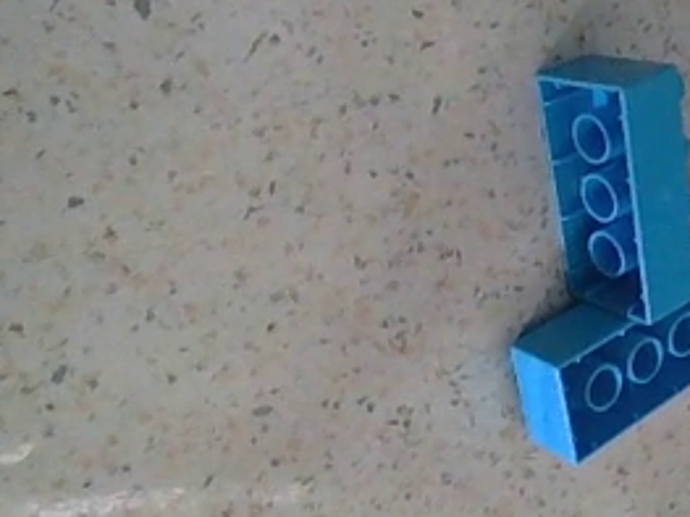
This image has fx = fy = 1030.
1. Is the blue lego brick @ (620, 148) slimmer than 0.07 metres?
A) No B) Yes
B
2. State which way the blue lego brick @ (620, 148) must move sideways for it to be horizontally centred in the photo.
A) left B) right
A
